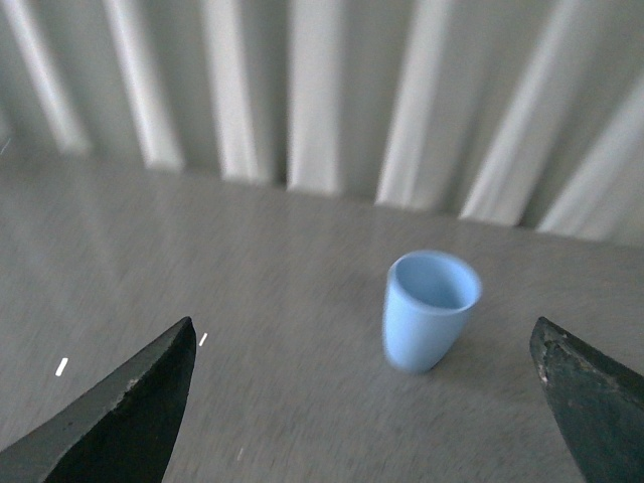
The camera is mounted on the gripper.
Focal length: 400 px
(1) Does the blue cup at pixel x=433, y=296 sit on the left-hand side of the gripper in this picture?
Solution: no
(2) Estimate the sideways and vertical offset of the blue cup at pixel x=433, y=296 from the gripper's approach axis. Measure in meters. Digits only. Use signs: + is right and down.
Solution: (0.10, 0.18)
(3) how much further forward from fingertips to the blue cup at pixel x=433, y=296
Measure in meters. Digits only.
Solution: 0.25
